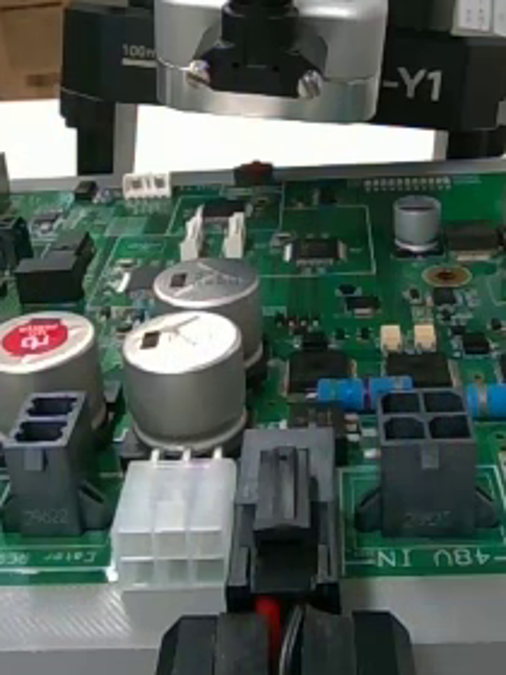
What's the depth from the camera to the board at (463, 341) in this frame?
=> About 0.174m.
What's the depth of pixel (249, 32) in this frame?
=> About 0.147m.
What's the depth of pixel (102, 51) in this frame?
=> About 0.238m.
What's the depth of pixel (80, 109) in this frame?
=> About 0.262m.
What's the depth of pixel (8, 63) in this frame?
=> About 2.497m.
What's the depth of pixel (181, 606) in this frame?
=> About 0.120m.
